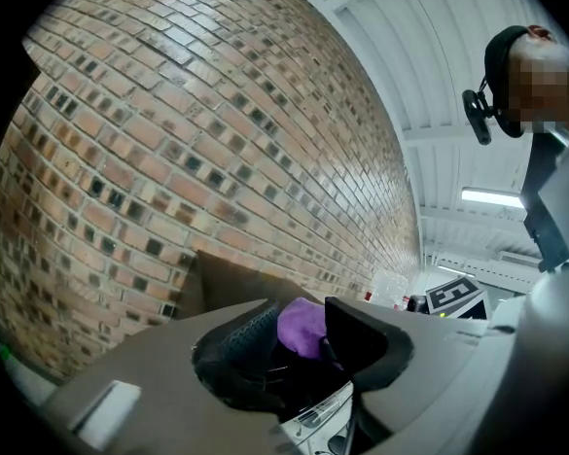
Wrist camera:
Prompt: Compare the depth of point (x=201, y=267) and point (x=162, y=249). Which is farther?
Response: Point (x=162, y=249), by depth.

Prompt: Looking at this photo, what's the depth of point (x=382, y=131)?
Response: Close to 82.4 centimetres.

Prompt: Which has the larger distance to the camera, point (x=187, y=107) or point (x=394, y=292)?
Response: The farther one is point (x=394, y=292).

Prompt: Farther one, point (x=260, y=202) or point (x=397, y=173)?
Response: Point (x=397, y=173), it's more distant.

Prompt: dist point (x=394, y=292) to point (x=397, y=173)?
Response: Close to 102.7 centimetres.

